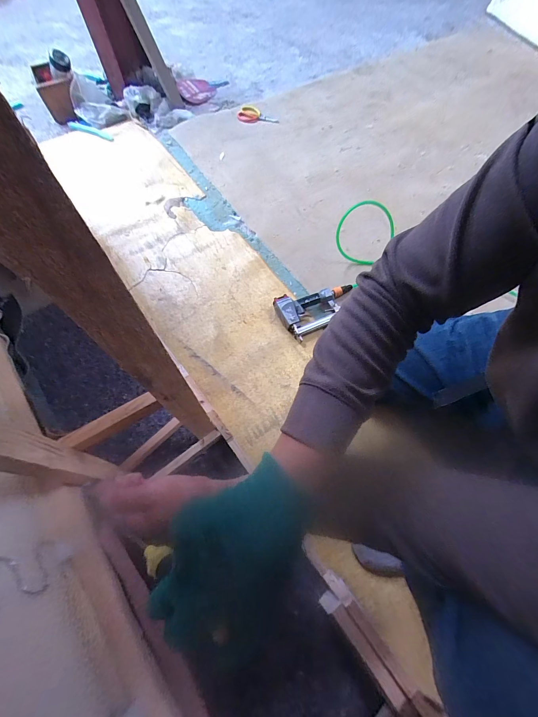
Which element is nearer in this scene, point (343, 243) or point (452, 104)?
point (343, 243)

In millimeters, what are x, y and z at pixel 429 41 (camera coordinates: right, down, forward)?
(795, -1567, 1389)

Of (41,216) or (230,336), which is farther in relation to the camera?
(230,336)

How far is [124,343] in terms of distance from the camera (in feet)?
0.802

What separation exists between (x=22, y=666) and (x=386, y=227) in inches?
45.25

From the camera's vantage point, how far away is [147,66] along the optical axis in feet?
3.829

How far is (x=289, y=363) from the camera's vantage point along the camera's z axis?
76.5 centimetres

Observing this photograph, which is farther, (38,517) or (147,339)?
(38,517)

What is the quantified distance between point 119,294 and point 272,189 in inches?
39.44

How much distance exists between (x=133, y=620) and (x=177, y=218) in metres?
1.040

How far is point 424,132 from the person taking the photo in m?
1.142

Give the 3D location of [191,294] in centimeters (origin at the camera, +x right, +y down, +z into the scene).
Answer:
(-23.7, -19.5, 85.5)

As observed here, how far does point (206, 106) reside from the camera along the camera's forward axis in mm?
1258

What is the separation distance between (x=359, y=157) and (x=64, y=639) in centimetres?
144.6

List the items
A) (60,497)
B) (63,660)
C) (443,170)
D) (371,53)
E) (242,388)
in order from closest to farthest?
(63,660) < (60,497) < (242,388) < (443,170) < (371,53)

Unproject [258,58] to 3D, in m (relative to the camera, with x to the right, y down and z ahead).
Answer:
(-0.048, -1.437, 1.342)

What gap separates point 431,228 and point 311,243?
2.362 ft

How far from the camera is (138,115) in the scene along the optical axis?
1.167 metres

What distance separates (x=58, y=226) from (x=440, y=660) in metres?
0.412

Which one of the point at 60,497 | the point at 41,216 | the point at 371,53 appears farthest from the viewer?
the point at 371,53

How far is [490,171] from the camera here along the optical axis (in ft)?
0.685

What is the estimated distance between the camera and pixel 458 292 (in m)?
0.247

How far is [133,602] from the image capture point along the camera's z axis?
0.323 meters
